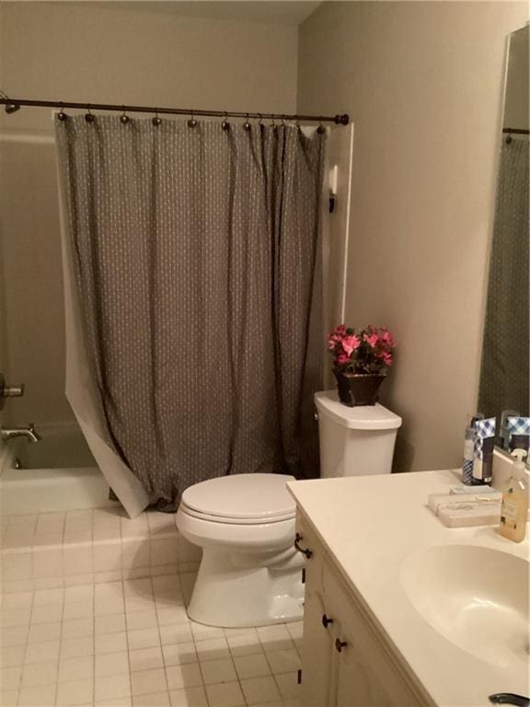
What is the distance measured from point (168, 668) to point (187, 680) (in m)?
0.08

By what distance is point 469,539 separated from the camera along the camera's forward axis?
3.97 feet

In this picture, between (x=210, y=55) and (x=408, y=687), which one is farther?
(x=210, y=55)

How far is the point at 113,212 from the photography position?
2.25 m

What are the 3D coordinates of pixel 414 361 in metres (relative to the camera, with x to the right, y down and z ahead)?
(0.49, 0.03, 1.94)

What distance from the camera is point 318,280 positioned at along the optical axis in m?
2.49

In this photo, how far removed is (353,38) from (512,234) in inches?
52.4

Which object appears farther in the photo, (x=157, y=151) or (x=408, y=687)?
(x=157, y=151)

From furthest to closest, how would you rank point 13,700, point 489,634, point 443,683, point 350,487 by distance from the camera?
1. point 13,700
2. point 350,487
3. point 489,634
4. point 443,683

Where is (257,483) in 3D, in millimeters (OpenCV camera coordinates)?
(-29, 475, 2150)

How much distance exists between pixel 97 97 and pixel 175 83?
386mm

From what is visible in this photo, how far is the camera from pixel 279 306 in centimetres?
247

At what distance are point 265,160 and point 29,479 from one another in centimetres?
162

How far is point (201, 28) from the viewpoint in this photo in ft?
9.53

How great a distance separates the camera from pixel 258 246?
2.40m

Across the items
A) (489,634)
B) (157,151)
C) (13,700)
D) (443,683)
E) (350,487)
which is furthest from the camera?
(157,151)

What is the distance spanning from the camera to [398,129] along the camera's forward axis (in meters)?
2.01

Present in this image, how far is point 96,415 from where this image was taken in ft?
7.84

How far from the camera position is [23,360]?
10.1 ft

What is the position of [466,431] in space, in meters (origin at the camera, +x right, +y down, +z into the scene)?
(0.53, 0.20, 1.54)

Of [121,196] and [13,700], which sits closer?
[13,700]

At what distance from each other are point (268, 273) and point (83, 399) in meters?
0.90

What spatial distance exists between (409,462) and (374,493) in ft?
2.07
